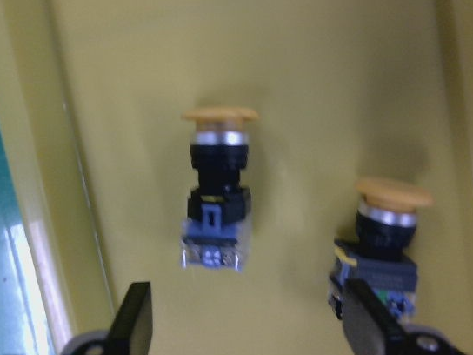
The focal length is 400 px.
Question: relative position of the yellow cap near (383,193) wrt fingertips in gripper coords
Answer: Right: 6.9 centimetres, up: 3.3 centimetres, forward: 4.0 centimetres

